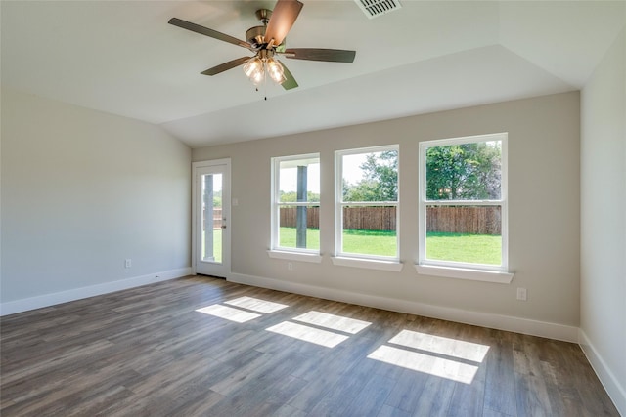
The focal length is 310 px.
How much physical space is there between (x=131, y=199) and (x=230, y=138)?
1.85m

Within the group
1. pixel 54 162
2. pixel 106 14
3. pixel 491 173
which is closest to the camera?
pixel 106 14

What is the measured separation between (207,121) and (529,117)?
13.8ft

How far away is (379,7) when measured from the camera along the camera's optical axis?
2.03 meters

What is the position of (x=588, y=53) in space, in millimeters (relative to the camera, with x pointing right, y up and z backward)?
(2064, 1166, -2295)

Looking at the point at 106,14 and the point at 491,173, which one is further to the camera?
the point at 491,173

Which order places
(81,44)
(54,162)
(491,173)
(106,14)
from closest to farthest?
(106,14) < (81,44) < (491,173) < (54,162)

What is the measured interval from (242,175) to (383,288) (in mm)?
2963

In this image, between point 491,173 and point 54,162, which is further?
point 54,162

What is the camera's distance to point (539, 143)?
3072 mm

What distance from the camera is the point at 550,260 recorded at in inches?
119

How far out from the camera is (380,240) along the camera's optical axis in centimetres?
402

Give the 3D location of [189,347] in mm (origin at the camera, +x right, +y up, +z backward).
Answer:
(-1148, -1288, -2840)

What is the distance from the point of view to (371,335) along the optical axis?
310 centimetres

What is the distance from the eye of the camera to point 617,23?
1.94 meters

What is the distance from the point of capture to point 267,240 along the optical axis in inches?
195

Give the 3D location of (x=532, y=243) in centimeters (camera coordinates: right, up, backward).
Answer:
(223, -36, -310)

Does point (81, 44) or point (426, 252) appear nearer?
point (81, 44)

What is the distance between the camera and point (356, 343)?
2.93 metres

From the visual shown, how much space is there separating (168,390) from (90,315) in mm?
2160

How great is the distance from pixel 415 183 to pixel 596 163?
1.63 metres

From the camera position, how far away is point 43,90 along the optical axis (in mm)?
3689

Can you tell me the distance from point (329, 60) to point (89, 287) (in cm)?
450
